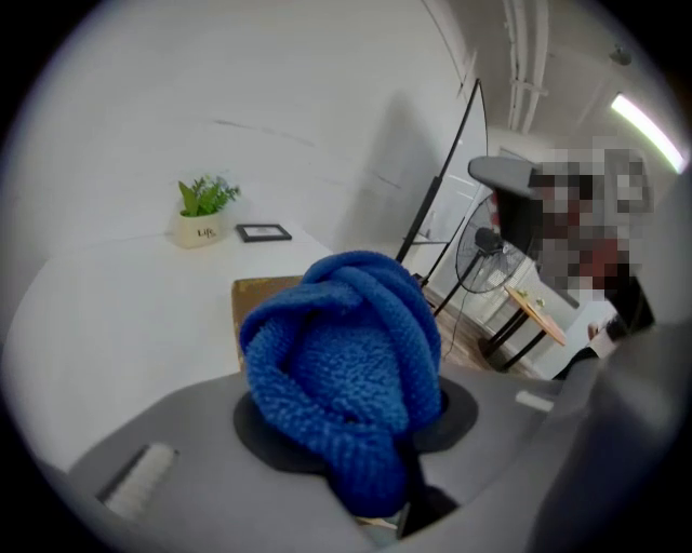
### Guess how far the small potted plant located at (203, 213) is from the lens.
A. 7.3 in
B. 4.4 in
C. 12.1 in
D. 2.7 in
C

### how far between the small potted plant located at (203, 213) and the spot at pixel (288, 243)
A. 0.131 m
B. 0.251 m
B

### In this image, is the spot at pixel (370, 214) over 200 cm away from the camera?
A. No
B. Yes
A

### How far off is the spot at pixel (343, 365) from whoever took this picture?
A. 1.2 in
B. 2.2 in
B

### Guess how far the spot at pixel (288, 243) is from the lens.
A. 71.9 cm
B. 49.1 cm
B

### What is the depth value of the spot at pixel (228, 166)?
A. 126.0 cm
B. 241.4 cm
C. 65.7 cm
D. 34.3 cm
D

